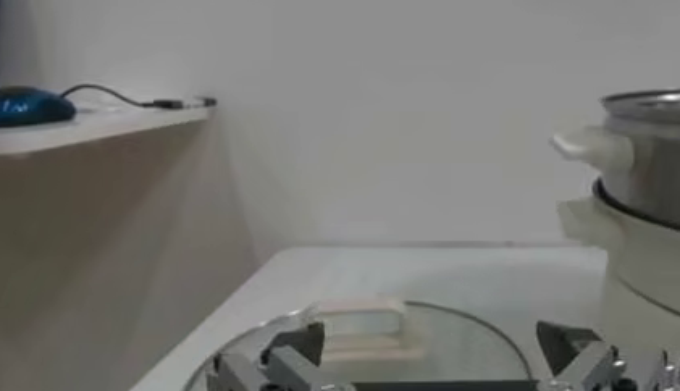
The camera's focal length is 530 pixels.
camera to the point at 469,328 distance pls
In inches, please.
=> About 19.9 inches.
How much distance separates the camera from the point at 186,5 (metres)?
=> About 0.766 metres.
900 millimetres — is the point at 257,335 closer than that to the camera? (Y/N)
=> Y.
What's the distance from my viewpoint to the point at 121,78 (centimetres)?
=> About 81.2 centimetres.
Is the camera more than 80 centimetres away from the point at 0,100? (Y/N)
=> N.
